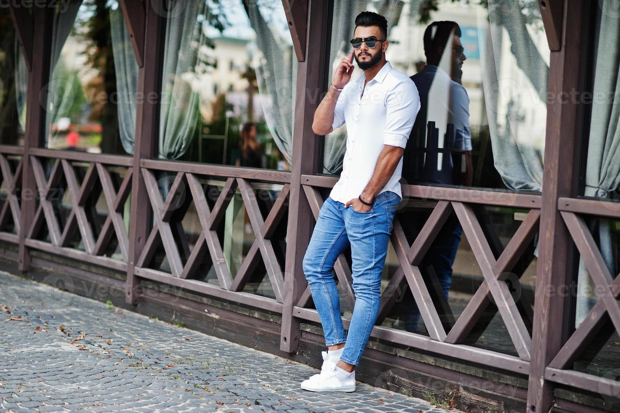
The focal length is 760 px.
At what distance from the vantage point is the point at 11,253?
8078 mm

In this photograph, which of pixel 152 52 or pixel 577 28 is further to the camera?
pixel 152 52

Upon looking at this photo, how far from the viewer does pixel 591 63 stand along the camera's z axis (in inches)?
150

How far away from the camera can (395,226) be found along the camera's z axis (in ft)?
14.8

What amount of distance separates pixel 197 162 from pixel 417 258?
7.80ft

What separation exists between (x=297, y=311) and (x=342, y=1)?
80.2 inches

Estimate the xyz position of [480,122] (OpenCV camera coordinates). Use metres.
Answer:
(0.97, -0.48, 4.35)

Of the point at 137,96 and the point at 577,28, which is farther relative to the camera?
the point at 137,96

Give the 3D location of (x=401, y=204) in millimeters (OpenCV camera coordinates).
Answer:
(542, -14, 4527)

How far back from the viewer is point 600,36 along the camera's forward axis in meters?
3.78

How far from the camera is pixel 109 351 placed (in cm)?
507

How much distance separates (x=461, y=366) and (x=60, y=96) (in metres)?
5.14

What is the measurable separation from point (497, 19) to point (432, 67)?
0.69m

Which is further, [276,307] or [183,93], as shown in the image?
[183,93]

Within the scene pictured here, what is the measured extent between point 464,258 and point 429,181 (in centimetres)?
67

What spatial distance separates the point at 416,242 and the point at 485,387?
2.93ft

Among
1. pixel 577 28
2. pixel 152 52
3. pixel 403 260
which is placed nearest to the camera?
pixel 577 28

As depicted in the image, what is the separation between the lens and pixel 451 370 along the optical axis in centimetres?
422

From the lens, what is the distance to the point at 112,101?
276 inches

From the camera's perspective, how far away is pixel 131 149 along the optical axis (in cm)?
664

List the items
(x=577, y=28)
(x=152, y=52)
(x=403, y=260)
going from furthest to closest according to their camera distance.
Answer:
(x=152, y=52) → (x=403, y=260) → (x=577, y=28)

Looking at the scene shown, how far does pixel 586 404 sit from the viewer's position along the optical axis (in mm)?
3650

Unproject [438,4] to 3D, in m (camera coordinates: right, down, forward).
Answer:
(0.80, -1.26, 4.76)
